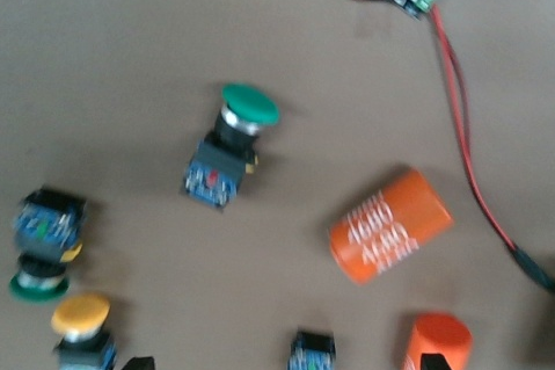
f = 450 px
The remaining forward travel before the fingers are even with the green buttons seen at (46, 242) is 149 mm.
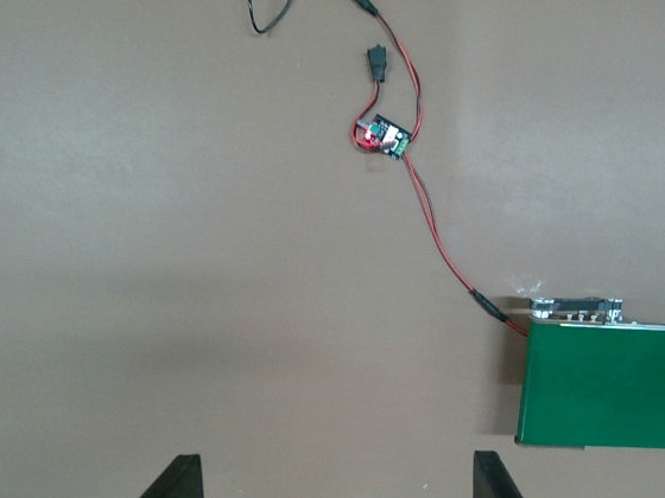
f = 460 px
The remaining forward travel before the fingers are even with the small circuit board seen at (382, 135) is 397 mm.
